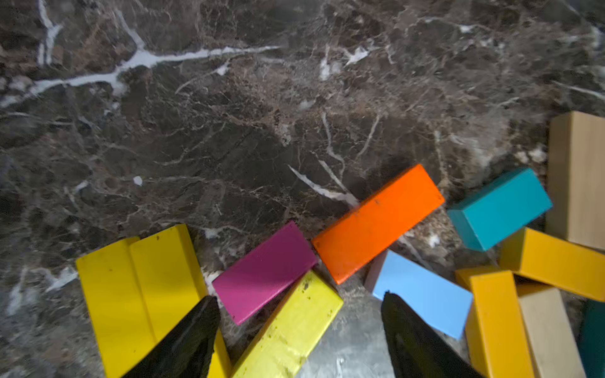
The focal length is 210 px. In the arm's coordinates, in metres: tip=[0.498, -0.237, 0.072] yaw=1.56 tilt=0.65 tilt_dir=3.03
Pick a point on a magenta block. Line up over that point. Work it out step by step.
Magenta block: pixel (282, 259)
Where the gripper would land: (293, 282)
Gap right in the picture: about -0.007 m
Gap up in the picture: about 0.013 m
Picture right, in the arm's axes = (cos(yaw), sin(yaw)) = (cos(1.56), sin(1.56)) = (0.011, 1.000)
Picture up, in the arm's axes = (-sin(yaw), cos(yaw)) = (-1.000, 0.011)
Move = gap right * picture right + gap up * picture up = -0.007 * (0.011, 1.000) + 0.013 * (-1.000, 0.011) = (-0.013, -0.007) m
Goal = tip + move = (0.498, -0.237) + (-0.013, -0.007) = (0.485, -0.244) m
Distance to move = sqrt((-0.013)^2 + (-0.007)^2) = 0.015 m
Already lined up (within 0.02 m)? 0.015 < 0.02, so yes
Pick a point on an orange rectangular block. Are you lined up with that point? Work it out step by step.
Orange rectangular block: pixel (351, 242)
Where the gripper would land: (293, 282)
Gap right in the picture: about 0.037 m
Gap up in the picture: about 0.022 m
Picture right, in the arm's axes = (cos(yaw), sin(yaw)) = (cos(1.56), sin(1.56)) = (0.011, 1.000)
Picture up, in the arm's axes = (-sin(yaw), cos(yaw)) = (-1.000, 0.011)
Move = gap right * picture right + gap up * picture up = 0.037 * (0.011, 1.000) + 0.022 * (-1.000, 0.011) = (-0.022, 0.037) m
Goal = tip + move = (0.498, -0.237) + (-0.022, 0.037) = (0.476, -0.200) m
Distance to move = sqrt((-0.022)^2 + 0.037^2) = 0.043 m
Lined up (within 0.02 m)? 0.043 >= 0.02, so no
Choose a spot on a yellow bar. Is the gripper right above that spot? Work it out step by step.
Yellow bar: pixel (276, 355)
Where the gripper would land: (293, 282)
Gap right in the picture: about -0.011 m
Gap up in the picture: about -0.038 m
Picture right, in the arm's axes = (cos(yaw), sin(yaw)) = (cos(1.56), sin(1.56)) = (0.011, 1.000)
Picture up, in the arm's axes = (-sin(yaw), cos(yaw)) = (-1.000, 0.011)
Move = gap right * picture right + gap up * picture up = -0.011 * (0.011, 1.000) + (-0.038) * (-1.000, 0.011) = (0.038, -0.011) m
Goal = tip + move = (0.498, -0.237) + (0.038, -0.011) = (0.536, -0.248) m
Distance to move = sqrt(0.038^2 + (-0.011)^2) = 0.040 m
Lined up (within 0.02 m)? 0.040 >= 0.02, so no
